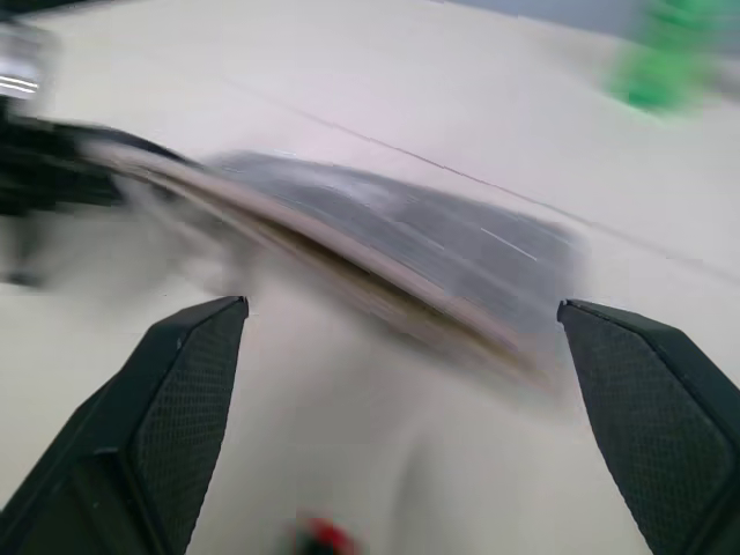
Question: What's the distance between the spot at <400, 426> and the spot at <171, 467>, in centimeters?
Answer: 12.5 cm.

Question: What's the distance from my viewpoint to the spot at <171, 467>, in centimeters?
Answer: 6.4 cm.

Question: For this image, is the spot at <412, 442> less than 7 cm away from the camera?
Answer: Nope.

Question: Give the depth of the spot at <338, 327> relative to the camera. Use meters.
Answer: 0.207 m.

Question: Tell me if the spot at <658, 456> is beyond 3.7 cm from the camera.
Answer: Yep.

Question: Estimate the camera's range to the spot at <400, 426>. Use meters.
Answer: 0.178 m.

